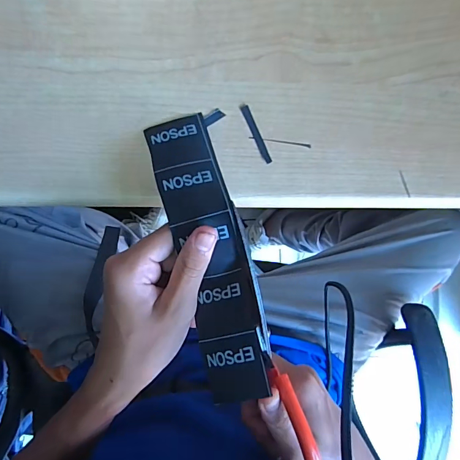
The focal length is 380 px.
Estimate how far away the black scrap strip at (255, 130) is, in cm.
26.9
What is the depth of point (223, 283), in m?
0.234
